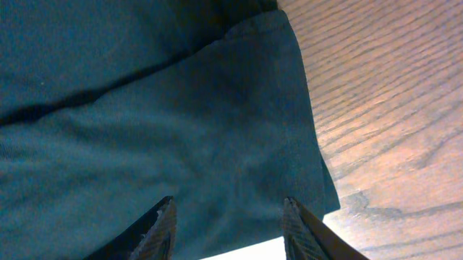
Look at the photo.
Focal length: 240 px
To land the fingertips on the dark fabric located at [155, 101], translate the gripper 4.8 centimetres left, 2.4 centimetres up and 7.3 centimetres forward.
